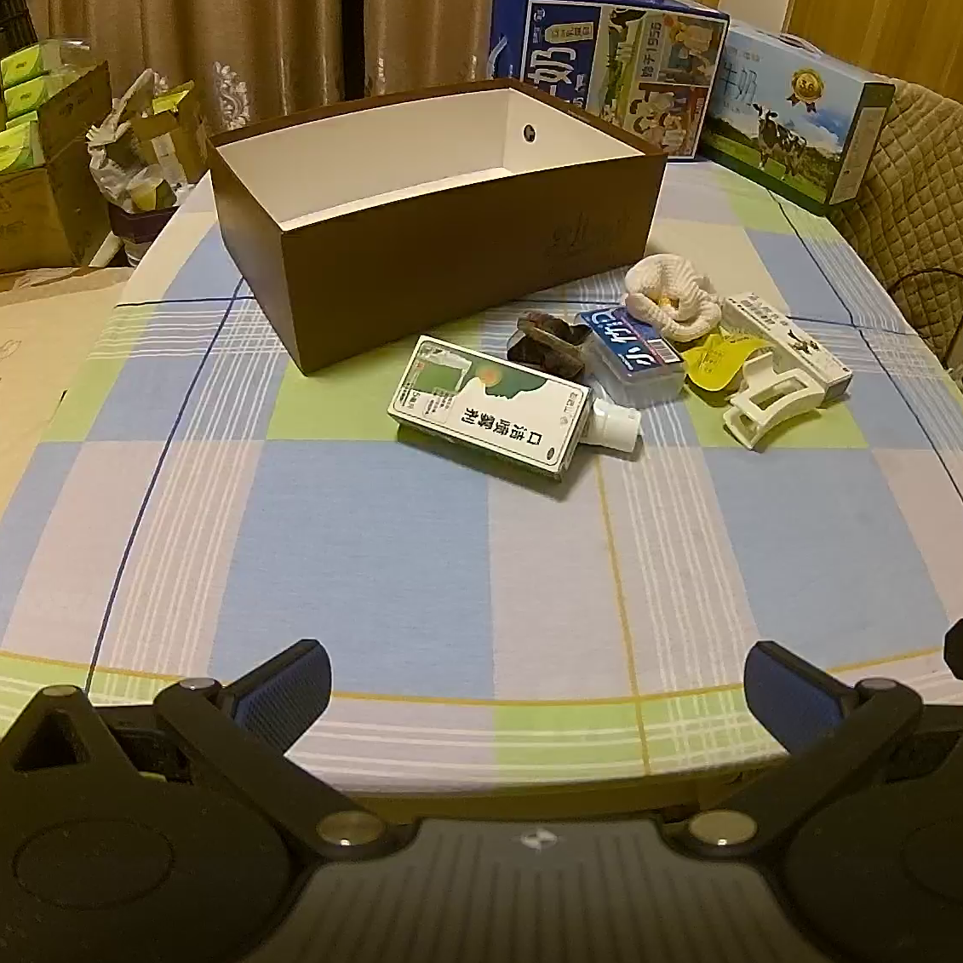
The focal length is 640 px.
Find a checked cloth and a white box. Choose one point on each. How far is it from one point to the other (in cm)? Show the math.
Checked cloth: at (384, 531), depth ≈ 35.4 cm
White box: at (488, 404), depth ≈ 37.6 cm
Gap in the image plane ≈ 9.5 cm
Depth gap = 37.6 - 35.4 = 2.2 cm
Distance = √(gap in the image plane² + depth gap²) = √(9.5² + 2.2²) = 9.8 cm
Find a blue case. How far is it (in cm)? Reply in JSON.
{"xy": [633, 355], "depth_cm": 43.7}
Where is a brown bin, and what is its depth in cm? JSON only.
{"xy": [461, 267], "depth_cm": 45.5}
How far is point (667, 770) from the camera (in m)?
0.281
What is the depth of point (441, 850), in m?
0.057
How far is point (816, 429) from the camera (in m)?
0.455
